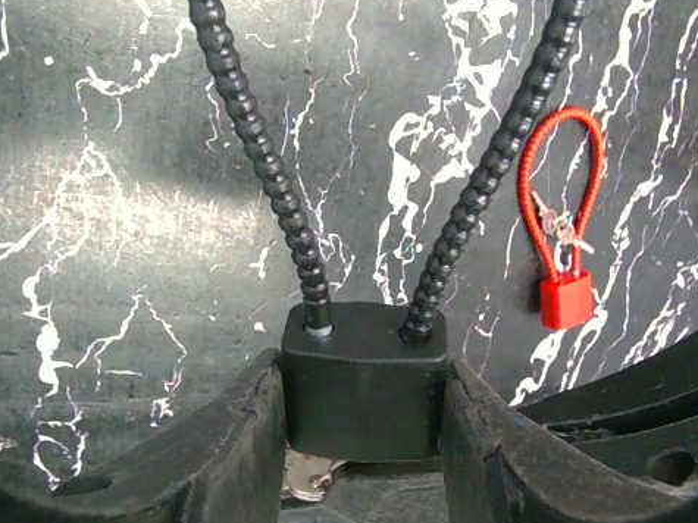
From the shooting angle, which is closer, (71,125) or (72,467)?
(71,125)

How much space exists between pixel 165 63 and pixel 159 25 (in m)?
0.01

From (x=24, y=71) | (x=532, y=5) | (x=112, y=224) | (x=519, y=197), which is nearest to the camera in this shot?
(x=24, y=71)

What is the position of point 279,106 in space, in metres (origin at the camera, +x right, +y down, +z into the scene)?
(-0.031, -0.070, 0.292)

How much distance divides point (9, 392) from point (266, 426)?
22.6 cm

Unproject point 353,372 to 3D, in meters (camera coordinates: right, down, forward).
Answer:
(0.001, 0.022, 0.124)

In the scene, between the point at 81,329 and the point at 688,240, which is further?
the point at 688,240

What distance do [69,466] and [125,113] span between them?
0.563 feet

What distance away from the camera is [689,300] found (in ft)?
1.62

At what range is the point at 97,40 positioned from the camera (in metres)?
0.25

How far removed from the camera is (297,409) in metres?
0.13

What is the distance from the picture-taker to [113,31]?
0.827ft

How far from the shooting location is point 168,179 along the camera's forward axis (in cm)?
28.1

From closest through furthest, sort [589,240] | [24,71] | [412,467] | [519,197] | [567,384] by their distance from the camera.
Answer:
[412,467] < [24,71] < [519,197] < [589,240] < [567,384]

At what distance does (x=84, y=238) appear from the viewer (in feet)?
0.90

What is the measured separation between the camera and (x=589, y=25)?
0.35 meters

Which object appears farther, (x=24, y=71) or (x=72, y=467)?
(x=72, y=467)

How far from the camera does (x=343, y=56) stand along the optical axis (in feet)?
0.97

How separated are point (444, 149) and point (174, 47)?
0.15 metres

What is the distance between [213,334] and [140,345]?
3.5 centimetres

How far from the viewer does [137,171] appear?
0.27m

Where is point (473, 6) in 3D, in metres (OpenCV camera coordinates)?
(0.062, -0.126, 0.317)

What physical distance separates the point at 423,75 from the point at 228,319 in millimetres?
155
